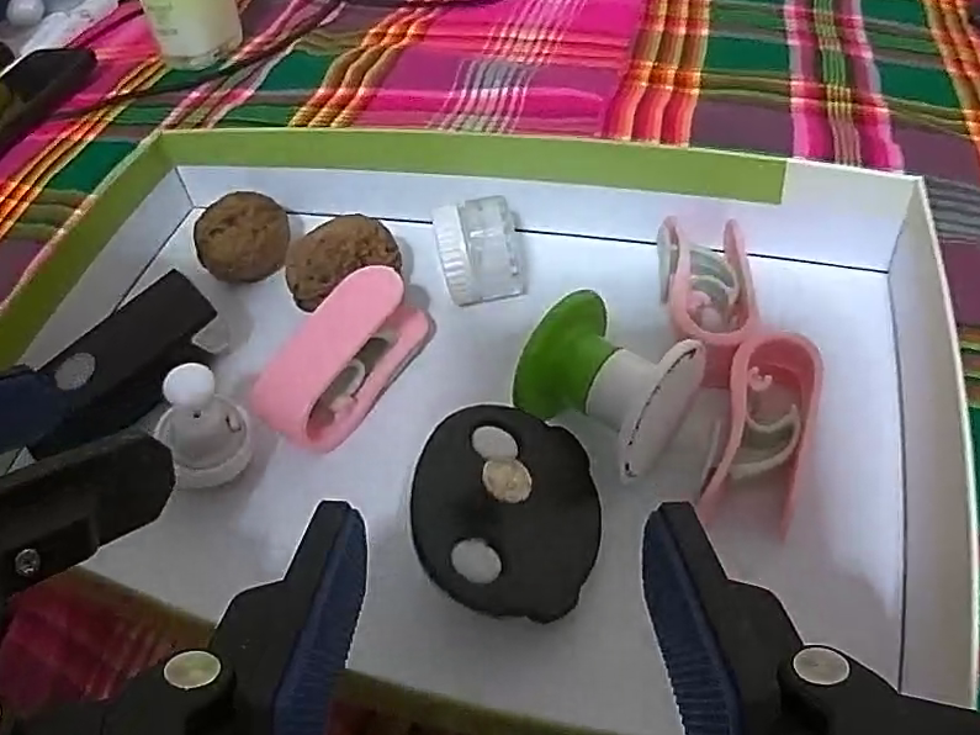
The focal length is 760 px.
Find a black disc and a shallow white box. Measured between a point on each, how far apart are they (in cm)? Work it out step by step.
Black disc: pixel (540, 537), depth ≈ 14.2 cm
Shallow white box: pixel (875, 564), depth ≈ 14.2 cm
Offset in the image plane ≈ 7.3 cm
Depth offset = 14.2 - 14.2 = 0.0 cm
Straight-line distance = √(offset in the image plane² + depth offset²) = √(7.3² + 0.0²) = 7.3 cm
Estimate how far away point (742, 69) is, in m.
0.28
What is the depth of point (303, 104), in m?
0.30
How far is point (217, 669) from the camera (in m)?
0.07
